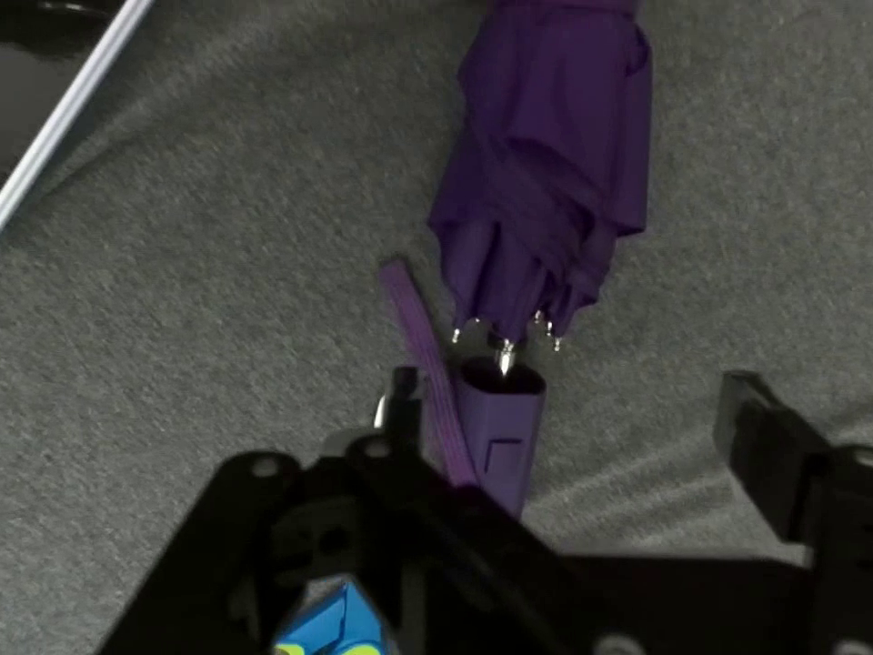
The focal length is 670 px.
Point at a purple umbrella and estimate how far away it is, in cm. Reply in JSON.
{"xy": [544, 183], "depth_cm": 21.2}
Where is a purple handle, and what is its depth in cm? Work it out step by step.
Location: (499, 401)
Endpoints: (462, 430), (536, 443)
Span in pixels = sqrt((536 - 462)^2 + (443 - 430)^2) = 75 px
Real span: about 3.1 cm
Depth = focal length * real span / span in pixels = 670 * 3.1 / 75 = 27.7 cm
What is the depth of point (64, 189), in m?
0.24
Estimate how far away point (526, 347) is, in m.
0.29
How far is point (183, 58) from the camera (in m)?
0.23
